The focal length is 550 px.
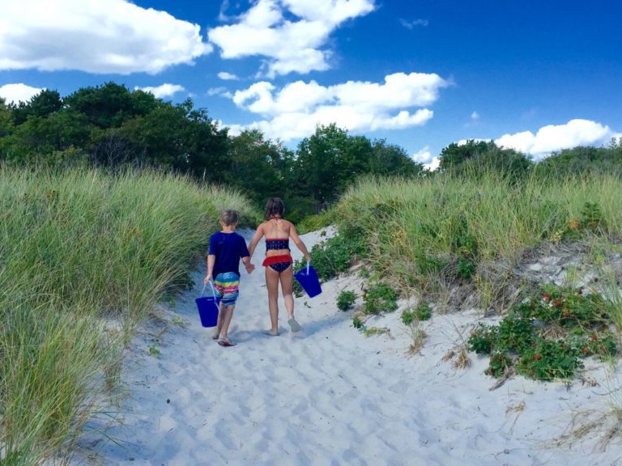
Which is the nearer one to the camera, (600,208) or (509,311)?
(509,311)

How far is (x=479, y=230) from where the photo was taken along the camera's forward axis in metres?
7.56

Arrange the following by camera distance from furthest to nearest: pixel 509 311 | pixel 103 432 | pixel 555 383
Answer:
pixel 509 311, pixel 555 383, pixel 103 432

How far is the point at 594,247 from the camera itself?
263 inches

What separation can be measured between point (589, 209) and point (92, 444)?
6652 mm

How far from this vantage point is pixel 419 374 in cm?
614

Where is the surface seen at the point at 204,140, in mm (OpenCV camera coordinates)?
(-6170, -5366, 31517)

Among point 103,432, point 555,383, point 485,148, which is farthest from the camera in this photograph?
point 485,148

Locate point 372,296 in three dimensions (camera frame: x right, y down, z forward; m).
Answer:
(0.89, 0.92, 7.98)

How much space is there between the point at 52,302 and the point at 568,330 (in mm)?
5206

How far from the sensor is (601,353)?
5.21 m

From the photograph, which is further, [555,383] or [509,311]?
[509,311]

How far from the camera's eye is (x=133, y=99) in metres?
36.3

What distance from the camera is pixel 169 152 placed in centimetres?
3057

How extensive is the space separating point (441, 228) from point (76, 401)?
218 inches

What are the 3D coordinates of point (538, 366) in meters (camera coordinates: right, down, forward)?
(2.15, 1.26, 5.27)

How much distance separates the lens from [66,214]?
795 cm

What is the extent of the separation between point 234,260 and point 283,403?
195cm

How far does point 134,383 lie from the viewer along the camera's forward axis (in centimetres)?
519

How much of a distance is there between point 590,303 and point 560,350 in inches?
27.7

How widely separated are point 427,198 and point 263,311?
353 centimetres

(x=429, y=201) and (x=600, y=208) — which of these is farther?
(x=429, y=201)

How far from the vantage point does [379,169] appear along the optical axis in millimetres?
36041
